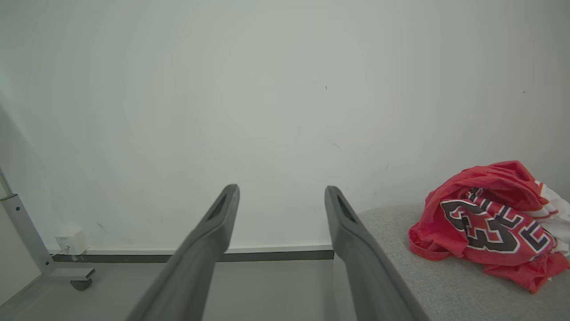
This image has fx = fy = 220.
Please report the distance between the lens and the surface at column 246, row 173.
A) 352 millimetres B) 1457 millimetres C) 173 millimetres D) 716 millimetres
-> D) 716 millimetres
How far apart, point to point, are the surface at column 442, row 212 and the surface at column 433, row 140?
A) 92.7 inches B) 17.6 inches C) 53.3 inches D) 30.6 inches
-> B) 17.6 inches
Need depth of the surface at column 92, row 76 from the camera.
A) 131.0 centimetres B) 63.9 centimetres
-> B) 63.9 centimetres
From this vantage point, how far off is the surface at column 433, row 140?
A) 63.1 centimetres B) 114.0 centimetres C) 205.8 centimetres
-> A) 63.1 centimetres
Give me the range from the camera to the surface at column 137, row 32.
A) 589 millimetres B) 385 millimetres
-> A) 589 millimetres
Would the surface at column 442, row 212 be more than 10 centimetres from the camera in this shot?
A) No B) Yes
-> B) Yes
